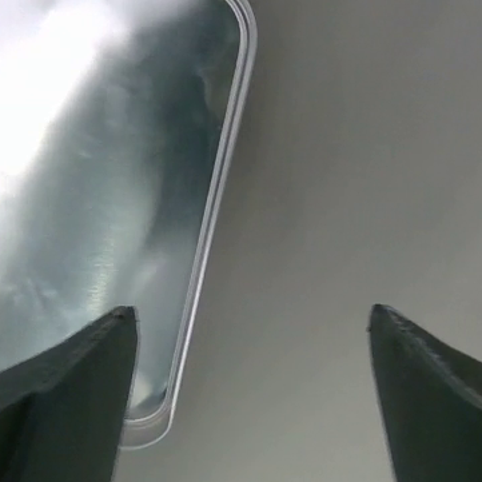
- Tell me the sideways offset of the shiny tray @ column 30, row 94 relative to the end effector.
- Left by 7.9 cm
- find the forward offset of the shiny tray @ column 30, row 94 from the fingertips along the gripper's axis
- Around 7.8 cm
